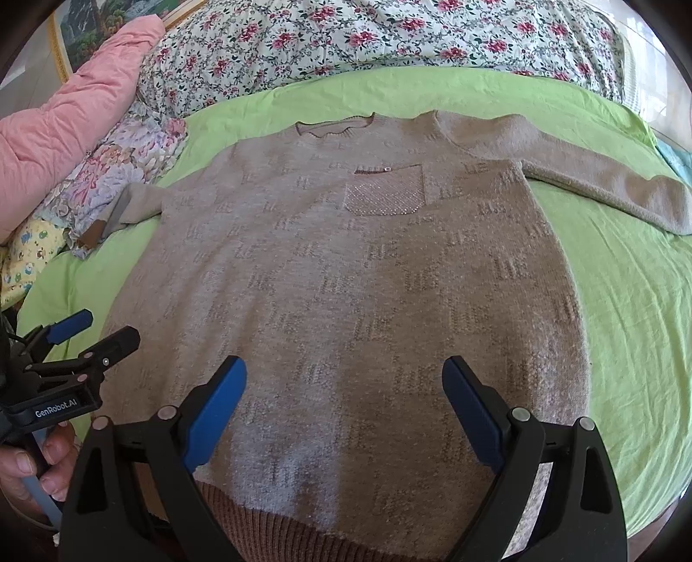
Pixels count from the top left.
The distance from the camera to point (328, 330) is 151mm.
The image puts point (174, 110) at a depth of 449mm.
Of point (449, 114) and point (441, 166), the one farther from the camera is point (449, 114).
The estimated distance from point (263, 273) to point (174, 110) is 613mm.
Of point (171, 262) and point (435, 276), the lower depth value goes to point (435, 276).
